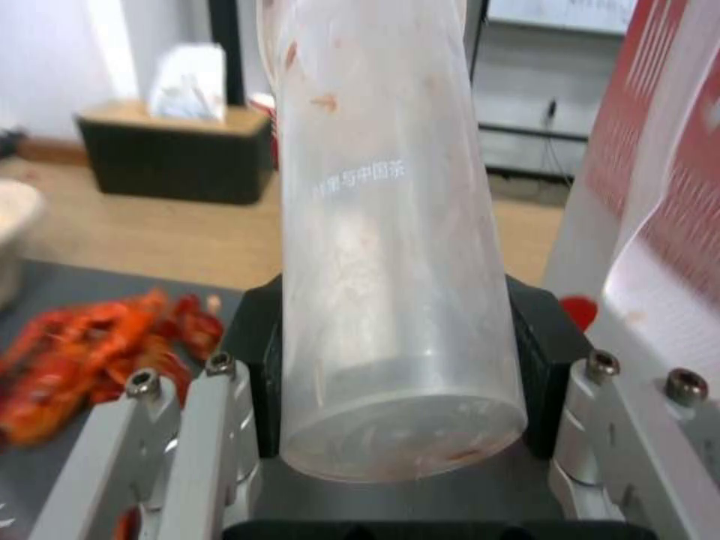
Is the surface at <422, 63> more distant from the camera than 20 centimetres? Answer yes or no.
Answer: no
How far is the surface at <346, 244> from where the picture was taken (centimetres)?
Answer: I'd say 8.8 centimetres.
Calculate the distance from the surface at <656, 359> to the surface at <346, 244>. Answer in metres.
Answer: 0.135 metres
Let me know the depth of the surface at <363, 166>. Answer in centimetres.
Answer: Somewhere near 9.2 centimetres.
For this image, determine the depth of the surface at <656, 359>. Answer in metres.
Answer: Around 0.142 metres.
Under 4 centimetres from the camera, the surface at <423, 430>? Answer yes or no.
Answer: no
